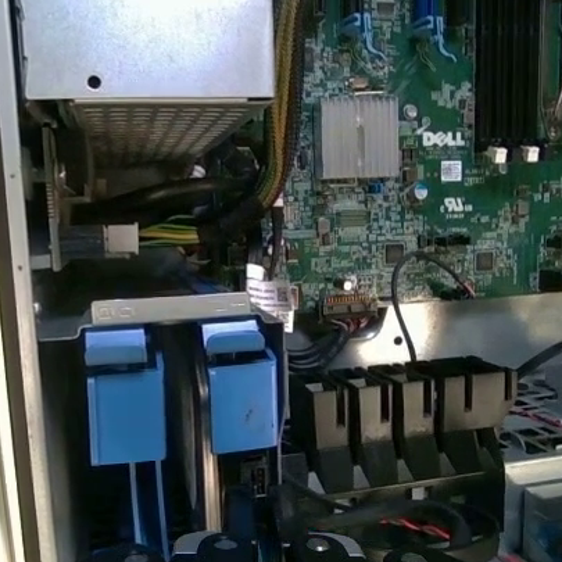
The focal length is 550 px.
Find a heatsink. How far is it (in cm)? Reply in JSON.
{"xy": [357, 143], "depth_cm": 28.3}
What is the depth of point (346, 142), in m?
0.28
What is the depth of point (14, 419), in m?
0.14
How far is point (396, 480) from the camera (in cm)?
23.1
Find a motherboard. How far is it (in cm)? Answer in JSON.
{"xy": [480, 95], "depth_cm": 29.7}
